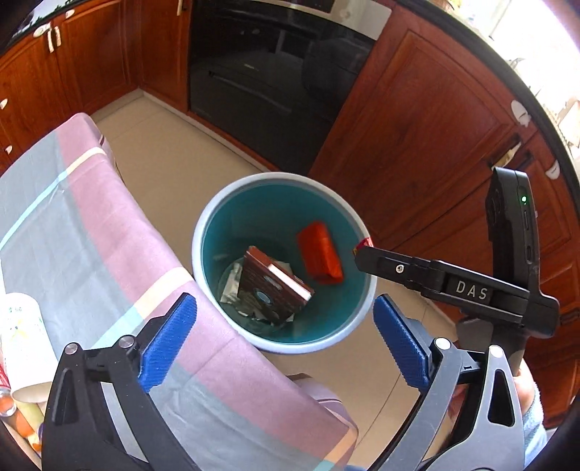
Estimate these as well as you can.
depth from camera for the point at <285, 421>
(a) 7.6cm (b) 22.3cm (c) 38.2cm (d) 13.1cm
(d) 13.1cm
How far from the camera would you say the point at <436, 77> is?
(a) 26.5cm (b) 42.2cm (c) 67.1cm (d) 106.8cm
(a) 26.5cm
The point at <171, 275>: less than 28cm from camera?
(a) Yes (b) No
(a) Yes
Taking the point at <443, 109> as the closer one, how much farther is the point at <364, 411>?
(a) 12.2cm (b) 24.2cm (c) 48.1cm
(b) 24.2cm
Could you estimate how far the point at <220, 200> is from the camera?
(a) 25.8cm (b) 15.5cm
(a) 25.8cm
